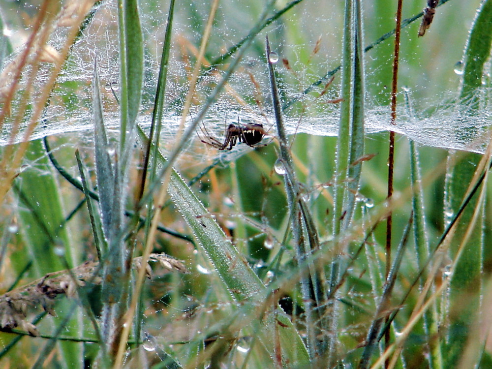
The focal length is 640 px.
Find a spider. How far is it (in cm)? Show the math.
Pixel: (236, 134)
Endpoints: (201, 140), (265, 132)
Span in the image = sqrt((265 - 201)**2 + (140 - 132)**2) = 64 px
Real span ~ 1.2 cm
Depth = focal length * real span / span in the image = 640 * 1.2 / 64 = 12.0 cm
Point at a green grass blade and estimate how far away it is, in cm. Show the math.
Pixel: (103, 159)
Endpoints: (94, 64), (104, 253)
Span in the image = sqrt((104 - 94)**2 + (253 - 64)**2) = 189 px
Real span ~ 2.5 cm
Depth = focal length * real span / span in the image = 640 * 2.5 / 189 = 8.5 cm
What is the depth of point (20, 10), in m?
0.151
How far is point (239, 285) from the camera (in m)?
0.088
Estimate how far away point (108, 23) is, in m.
0.143
